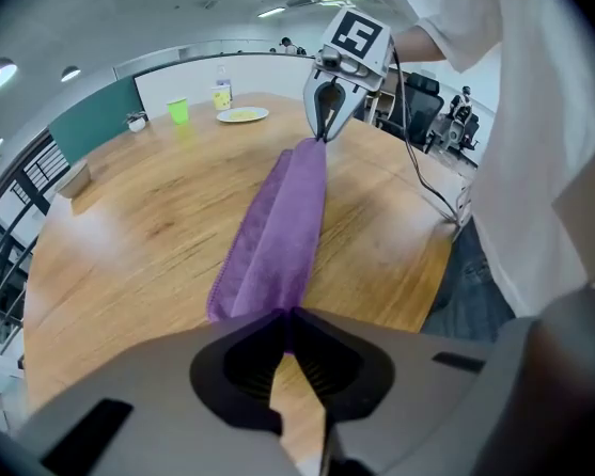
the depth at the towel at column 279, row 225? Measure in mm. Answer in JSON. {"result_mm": 158}
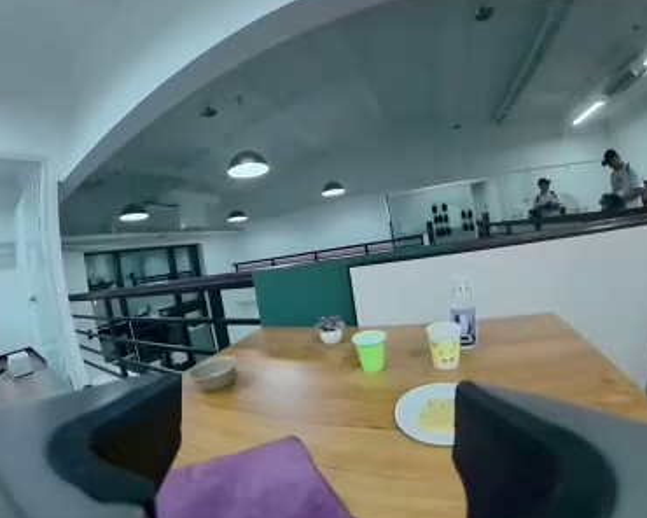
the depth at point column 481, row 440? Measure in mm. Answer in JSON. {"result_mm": 57}
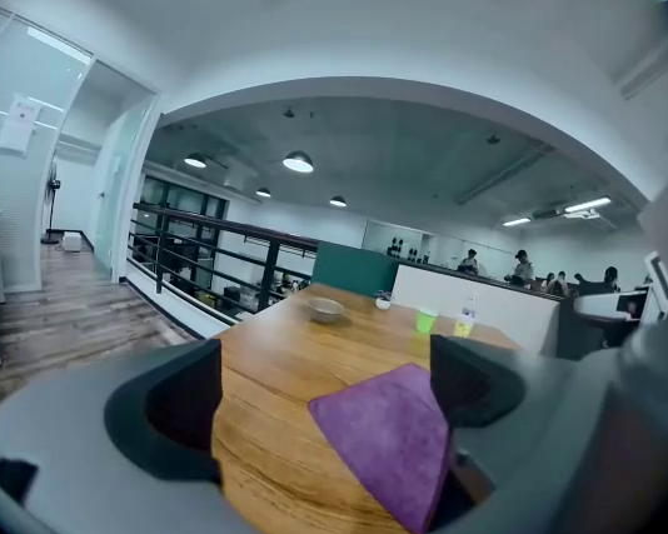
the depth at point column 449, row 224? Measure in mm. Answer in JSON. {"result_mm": 3933}
